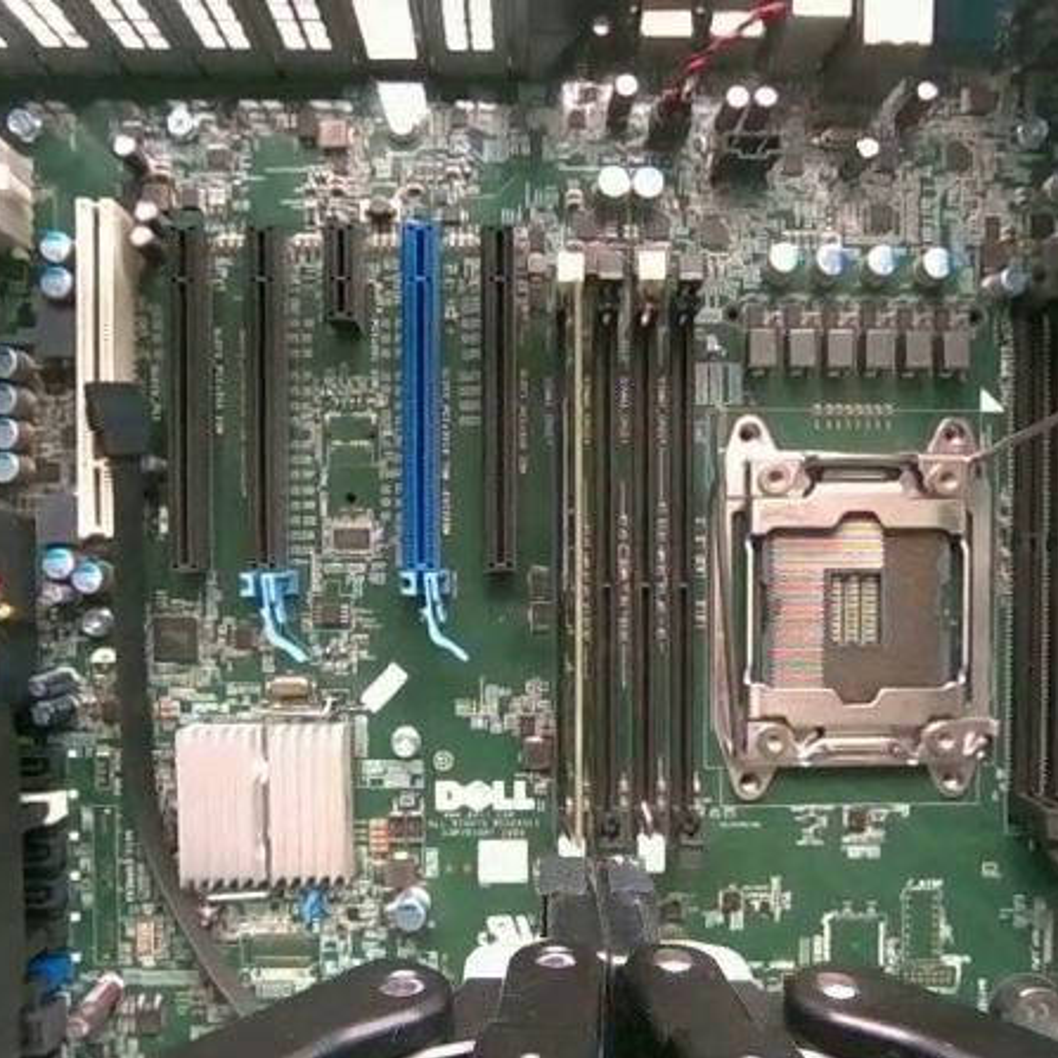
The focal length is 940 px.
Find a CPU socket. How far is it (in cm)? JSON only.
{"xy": [848, 557], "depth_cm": 25.0}
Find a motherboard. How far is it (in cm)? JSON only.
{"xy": [590, 526], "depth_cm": 24.9}
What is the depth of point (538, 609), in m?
0.251
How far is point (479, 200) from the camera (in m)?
0.249
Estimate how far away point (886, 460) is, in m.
0.248
